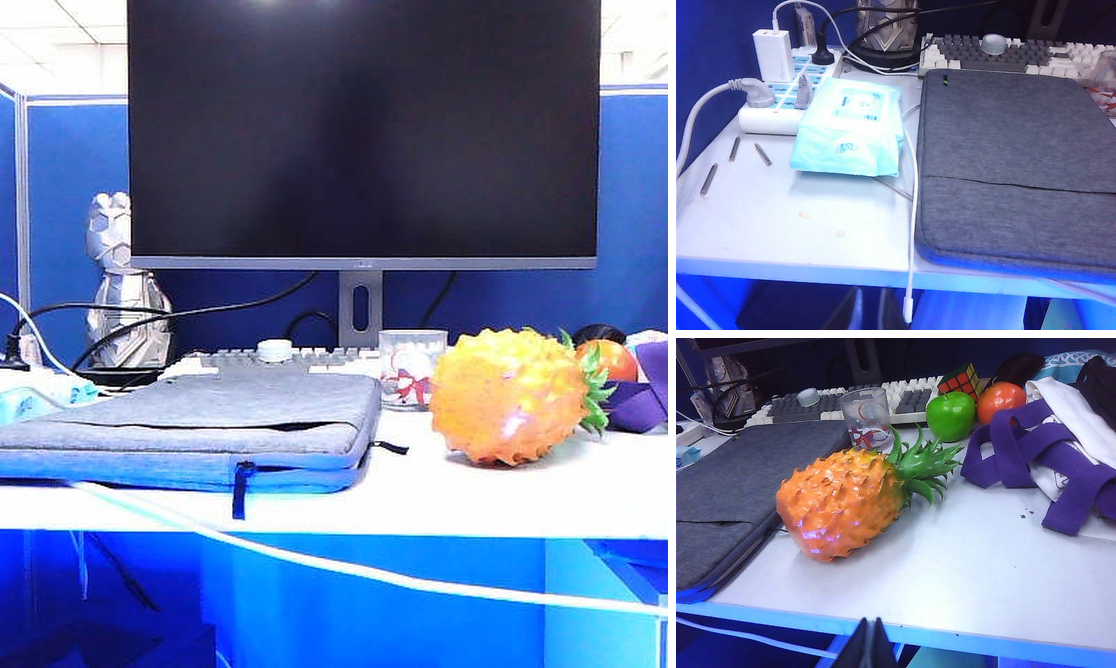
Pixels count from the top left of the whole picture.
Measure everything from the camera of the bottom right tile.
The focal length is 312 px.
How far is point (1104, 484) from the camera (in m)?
0.28
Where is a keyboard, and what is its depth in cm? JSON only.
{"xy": [831, 404], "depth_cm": 66.6}
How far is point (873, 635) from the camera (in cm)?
8.8
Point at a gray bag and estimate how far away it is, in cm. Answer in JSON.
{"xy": [731, 496], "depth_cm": 44.9}
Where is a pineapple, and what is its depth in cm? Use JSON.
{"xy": [843, 503], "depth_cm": 29.1}
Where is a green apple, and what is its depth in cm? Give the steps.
Pixel: (951, 415)
Edges: (926, 416), (975, 416)
Apparent span = 975 − 926 = 49 px
True span ≈ 7.8 cm
Distance from the camera = focal length × true span / apparent span = 312 × 7.8 / 49 = 49.7 cm
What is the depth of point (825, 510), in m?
0.29
